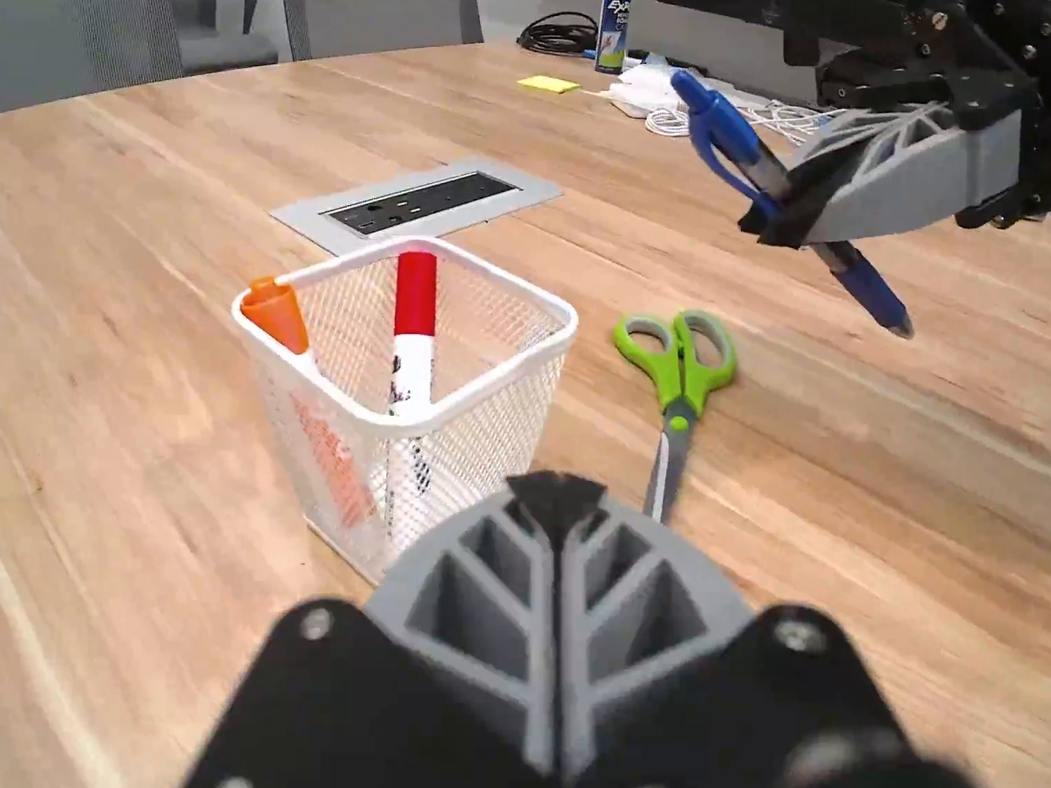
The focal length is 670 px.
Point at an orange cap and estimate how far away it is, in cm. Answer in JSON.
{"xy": [270, 307], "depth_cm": 22.6}
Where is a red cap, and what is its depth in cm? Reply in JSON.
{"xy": [412, 264], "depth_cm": 27.9}
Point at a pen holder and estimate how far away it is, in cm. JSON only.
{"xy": [375, 479], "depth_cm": 21.1}
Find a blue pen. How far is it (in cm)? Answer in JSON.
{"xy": [720, 130], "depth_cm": 16.7}
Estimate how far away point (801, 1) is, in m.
1.02
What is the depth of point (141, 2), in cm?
92.6
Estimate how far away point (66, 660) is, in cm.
21.4
